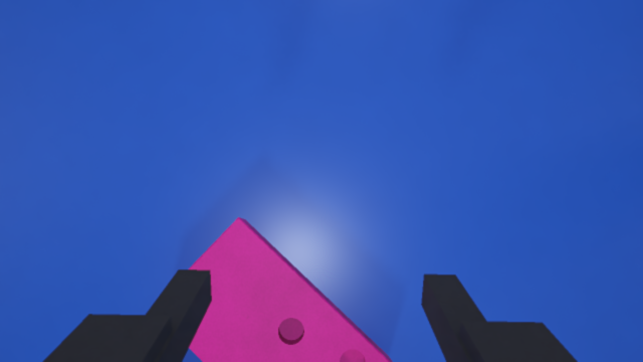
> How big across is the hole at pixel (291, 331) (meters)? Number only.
0.012
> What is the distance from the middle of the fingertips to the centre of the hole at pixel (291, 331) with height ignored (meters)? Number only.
0.027
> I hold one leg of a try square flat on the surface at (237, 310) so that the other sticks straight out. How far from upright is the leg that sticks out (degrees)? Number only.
0
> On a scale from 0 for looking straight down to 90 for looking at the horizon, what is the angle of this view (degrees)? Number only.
8
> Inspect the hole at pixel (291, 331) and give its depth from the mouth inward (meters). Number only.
0.009
